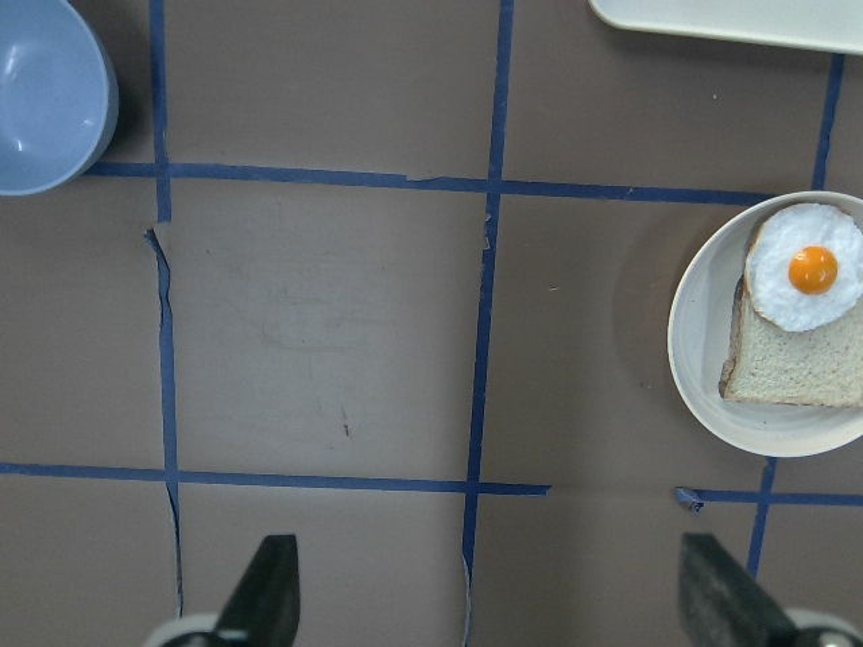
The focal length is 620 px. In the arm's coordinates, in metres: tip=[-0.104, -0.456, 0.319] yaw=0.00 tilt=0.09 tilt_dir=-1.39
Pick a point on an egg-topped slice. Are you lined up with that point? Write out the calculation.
Egg-topped slice: at (804, 262)
Spot straight below the gripper: (444, 318)
Error right in the image ≈ 0.255 m
Error up in the image ≈ 0.045 m
Image right, in the arm's axes = (cos(yaw), sin(yaw)) = (cos(0.00), sin(0.00)) = (1.000, 0.000)
Image up, in the arm's axes = (-sin(yaw), cos(yaw)) = (0.000, 1.000)
Move = error right × image right + error up × image up = 0.255 × (1.000, 0.000) + 0.045 × (0.000, 1.000) = (0.255, 0.045) m
Target = tip + move = (-0.104, -0.456) + (0.255, 0.045) = (0.151, -0.411) m
Distance to move = √(0.255² + 0.045²) = 0.259 m
Lined up (within 0.02 m)? 0.259 ≥ 0.02, so no
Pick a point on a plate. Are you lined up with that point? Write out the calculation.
Plate: at (771, 430)
Spot straight below the gripper: (444, 318)
Error right in the image ≈ 0.259 m
Error up in the image ≈ -0.091 m
Image right, in the arm's axes = (cos(yaw), sin(yaw)) = (cos(0.00), sin(0.00)) = (1.000, 0.000)
Image up, in the arm's axes = (-sin(yaw), cos(yaw)) = (0.000, 1.000)
Move = error right × image right + error up × image up = 0.259 × (1.000, 0.000) + (-0.091) × (0.000, 1.000) = (0.259, -0.091) m
Target = tip + move = (-0.104, -0.456) + (0.259, -0.091) = (0.155, -0.547) m
Distance to move = √(0.259² + (-0.091)²) = 0.275 m
Lined up (within 0.02 m)? 0.275 ≥ 0.02, so no
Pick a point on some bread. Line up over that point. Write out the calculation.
Bread: at (813, 367)
Spot straight below the gripper: (444, 318)
Error right in the image ≈ 0.280 m
Error up in the image ≈ -0.036 m
Image right, in the arm's axes = (cos(yaw), sin(yaw)) = (cos(0.00), sin(0.00)) = (1.000, 0.000)
Image up, in the arm's axes = (-sin(yaw), cos(yaw)) = (0.000, 1.000)
Move = error right × image right + error up × image up = 0.280 × (1.000, 0.000) + (-0.036) × (0.000, 1.000) = (0.280, -0.036) m
Target = tip + move = (-0.104, -0.456) + (0.280, -0.036) = (0.176, -0.492) m
Distance to move = √(0.280² + (-0.036)²) = 0.282 m
Lined up to begin with (within 0.02 m)? 0.282 ≥ 0.02, so no
